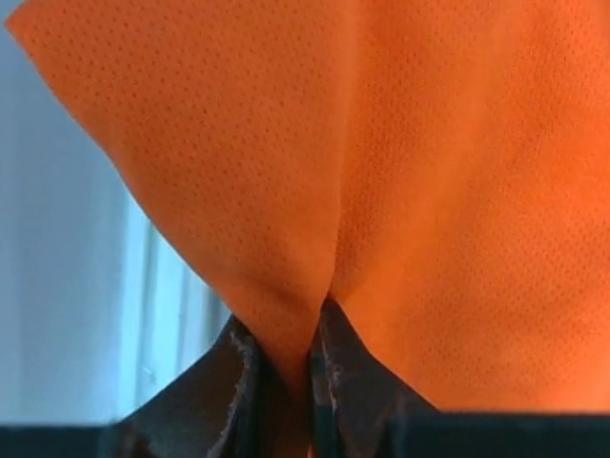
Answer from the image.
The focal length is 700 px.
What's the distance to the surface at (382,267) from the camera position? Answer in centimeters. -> Depth: 17.2 cm.
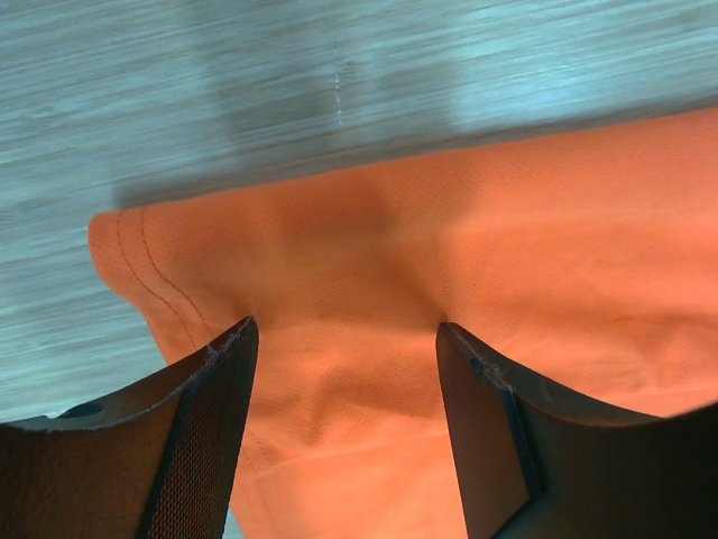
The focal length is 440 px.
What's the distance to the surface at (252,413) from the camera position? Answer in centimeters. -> Depth: 16.8 cm.
